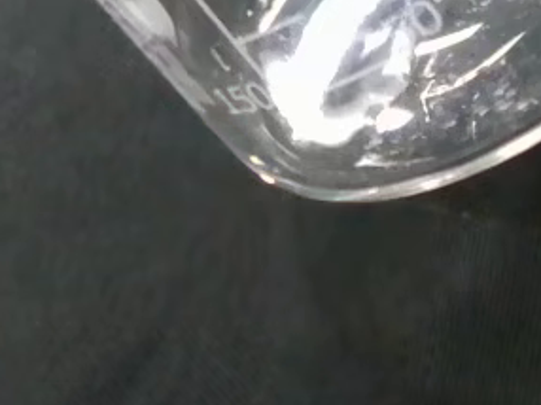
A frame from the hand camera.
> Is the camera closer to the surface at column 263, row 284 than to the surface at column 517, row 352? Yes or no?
no
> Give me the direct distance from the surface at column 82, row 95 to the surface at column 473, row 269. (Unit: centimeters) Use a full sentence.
As the crow flies, the surface at column 82, row 95 to the surface at column 473, row 269 is 9.1 cm.
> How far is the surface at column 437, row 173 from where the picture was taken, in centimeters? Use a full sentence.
From the viewpoint of this photo, the surface at column 437, row 173 is 15.0 cm away.
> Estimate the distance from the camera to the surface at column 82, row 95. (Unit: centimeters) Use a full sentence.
The z-distance from the camera to the surface at column 82, row 95 is 21.0 cm.
